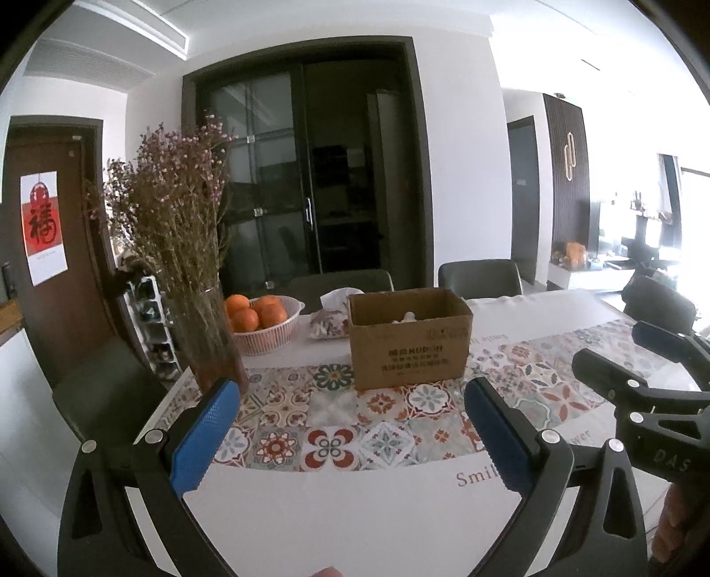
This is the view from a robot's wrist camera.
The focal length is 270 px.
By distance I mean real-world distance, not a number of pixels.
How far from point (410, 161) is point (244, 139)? Roughly 1.13 meters.
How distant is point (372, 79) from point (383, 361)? 1.91 meters
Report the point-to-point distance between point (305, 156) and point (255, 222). Around 0.54 meters, point to point.
